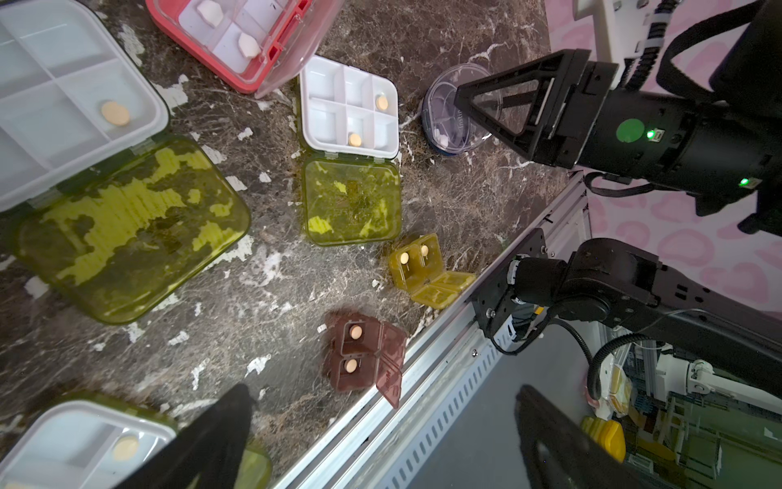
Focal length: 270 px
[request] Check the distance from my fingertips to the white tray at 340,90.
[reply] It's 21.2 cm.
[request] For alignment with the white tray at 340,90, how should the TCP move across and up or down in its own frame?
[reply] You'd move 3.3 cm left and 9.2 cm up.
